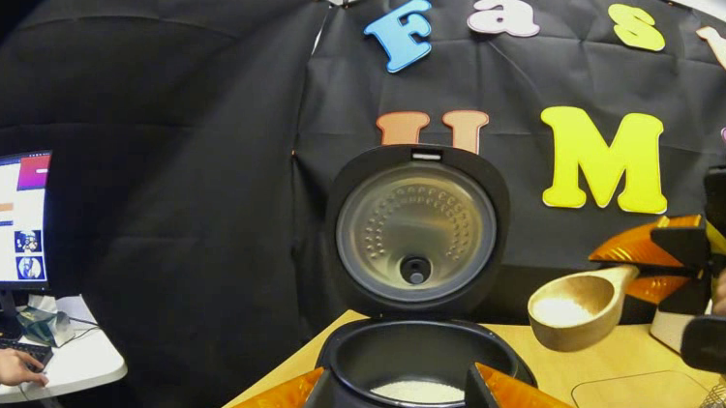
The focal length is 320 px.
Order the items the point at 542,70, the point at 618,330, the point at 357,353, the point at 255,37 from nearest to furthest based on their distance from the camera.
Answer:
the point at 357,353
the point at 618,330
the point at 542,70
the point at 255,37

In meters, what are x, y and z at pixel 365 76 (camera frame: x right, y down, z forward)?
(-0.005, -0.451, 0.884)

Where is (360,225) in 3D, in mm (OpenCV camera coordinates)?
(-3, 27, 341)

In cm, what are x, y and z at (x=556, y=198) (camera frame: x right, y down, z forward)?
(44.6, -2.7, 61.6)

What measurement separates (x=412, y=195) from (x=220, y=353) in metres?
0.798

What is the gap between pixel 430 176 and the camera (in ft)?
1.035

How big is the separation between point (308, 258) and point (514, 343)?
23.96 inches

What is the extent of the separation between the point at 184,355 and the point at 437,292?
0.777 meters

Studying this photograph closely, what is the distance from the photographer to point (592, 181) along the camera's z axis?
56.9 cm

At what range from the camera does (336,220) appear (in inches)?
13.13

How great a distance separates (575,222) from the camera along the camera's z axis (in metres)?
0.587

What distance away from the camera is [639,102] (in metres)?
0.504

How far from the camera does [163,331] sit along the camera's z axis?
2.129ft

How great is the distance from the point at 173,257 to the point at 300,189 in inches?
16.60

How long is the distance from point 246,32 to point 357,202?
872 millimetres

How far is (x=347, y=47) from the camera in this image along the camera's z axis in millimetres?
920

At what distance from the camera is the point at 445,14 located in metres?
0.793

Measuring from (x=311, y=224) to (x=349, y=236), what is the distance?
54.4 cm

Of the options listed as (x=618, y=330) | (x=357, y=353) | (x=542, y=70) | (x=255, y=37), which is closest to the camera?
(x=357, y=353)

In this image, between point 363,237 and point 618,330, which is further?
point 618,330

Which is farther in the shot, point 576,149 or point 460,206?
point 576,149

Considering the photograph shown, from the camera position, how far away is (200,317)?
28.27 inches
